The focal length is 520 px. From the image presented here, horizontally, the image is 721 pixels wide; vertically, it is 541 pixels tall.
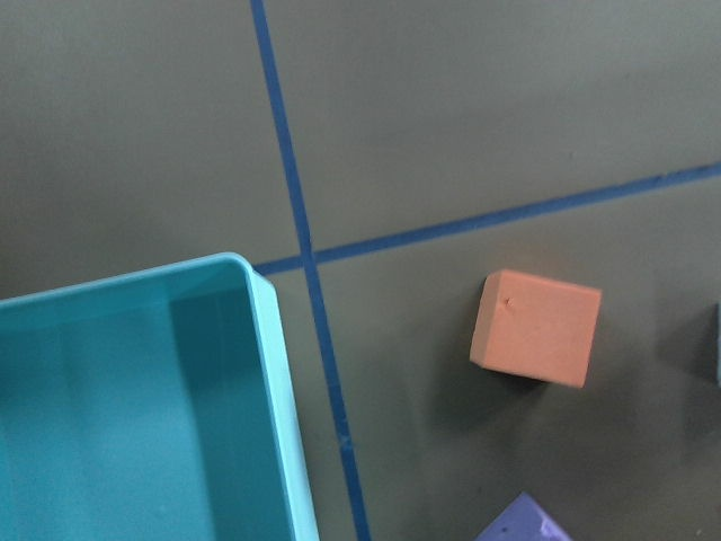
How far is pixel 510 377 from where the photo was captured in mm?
383

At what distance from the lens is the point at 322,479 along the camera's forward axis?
0.385m

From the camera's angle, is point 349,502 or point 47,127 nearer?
point 349,502

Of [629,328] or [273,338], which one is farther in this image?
[629,328]

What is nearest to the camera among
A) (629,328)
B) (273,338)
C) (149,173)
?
(273,338)

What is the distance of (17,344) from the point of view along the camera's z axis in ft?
1.312

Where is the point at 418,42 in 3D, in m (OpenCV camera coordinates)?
(0.044, -0.176, 0.398)

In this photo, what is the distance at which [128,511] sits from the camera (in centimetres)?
39.0

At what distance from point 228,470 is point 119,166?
0.246 meters

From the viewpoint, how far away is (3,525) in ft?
1.268

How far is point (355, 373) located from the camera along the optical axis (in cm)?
38.9

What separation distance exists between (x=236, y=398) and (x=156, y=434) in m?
0.066

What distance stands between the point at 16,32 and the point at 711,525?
644 mm

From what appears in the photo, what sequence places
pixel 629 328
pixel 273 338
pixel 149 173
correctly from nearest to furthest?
pixel 273 338, pixel 629 328, pixel 149 173

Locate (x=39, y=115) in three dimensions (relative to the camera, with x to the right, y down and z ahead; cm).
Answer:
(-25.2, -12.4, 40.9)

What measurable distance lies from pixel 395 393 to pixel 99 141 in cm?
29.9

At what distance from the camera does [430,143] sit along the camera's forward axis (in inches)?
15.51

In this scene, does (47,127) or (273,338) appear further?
(47,127)

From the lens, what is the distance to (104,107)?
1.337 feet

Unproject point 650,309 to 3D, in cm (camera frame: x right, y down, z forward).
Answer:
(20.9, 2.6, 37.9)

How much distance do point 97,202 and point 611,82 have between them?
0.399m

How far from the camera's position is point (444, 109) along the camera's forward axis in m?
0.395

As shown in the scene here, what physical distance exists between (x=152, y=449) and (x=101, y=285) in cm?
15.6
